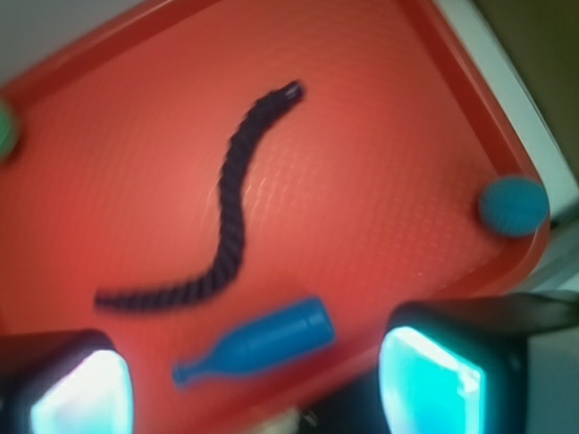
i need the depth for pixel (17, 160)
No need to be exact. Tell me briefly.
The range from the camera to pixel (17, 160) is 24 centimetres.
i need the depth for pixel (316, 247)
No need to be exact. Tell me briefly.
The range from the camera to pixel (316, 247) is 25 centimetres.
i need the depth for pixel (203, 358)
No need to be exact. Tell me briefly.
The range from the camera to pixel (203, 358) is 22 centimetres.
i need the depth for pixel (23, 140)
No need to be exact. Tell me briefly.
The range from the camera to pixel (23, 140) is 25 centimetres.
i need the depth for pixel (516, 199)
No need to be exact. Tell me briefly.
The range from the camera to pixel (516, 199) is 22 centimetres.
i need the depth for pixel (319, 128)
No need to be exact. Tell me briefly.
The range from the camera to pixel (319, 128) is 26 centimetres.
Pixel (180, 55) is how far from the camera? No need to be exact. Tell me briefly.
The estimated depth of pixel (180, 55) from the camera is 26 centimetres.
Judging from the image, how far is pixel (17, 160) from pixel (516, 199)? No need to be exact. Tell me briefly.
The actual distance between pixel (17, 160) and pixel (516, 199) is close to 36 centimetres.
